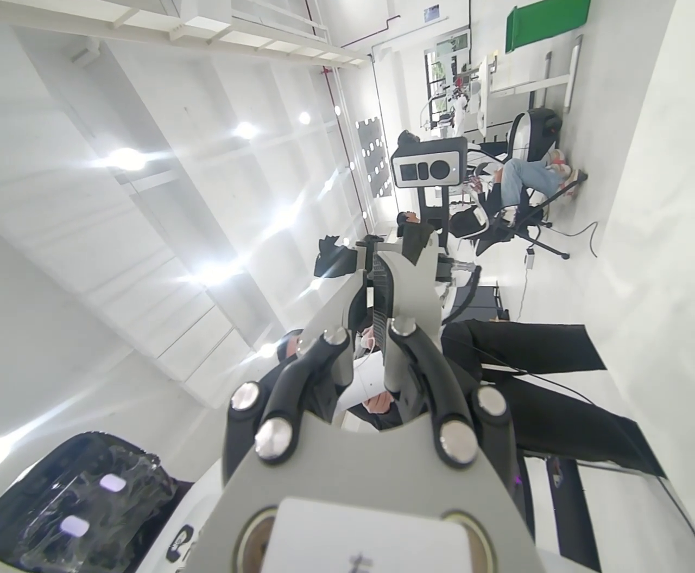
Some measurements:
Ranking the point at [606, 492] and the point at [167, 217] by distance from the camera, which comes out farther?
The point at [167, 217].
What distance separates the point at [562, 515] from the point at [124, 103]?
4.11 meters.
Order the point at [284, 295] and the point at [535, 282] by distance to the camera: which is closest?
The point at [535, 282].
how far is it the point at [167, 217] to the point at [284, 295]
1.81 meters.
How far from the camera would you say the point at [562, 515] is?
0.97 meters.
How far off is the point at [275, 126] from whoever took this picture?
3.64 meters.
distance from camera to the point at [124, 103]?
2.21 meters.
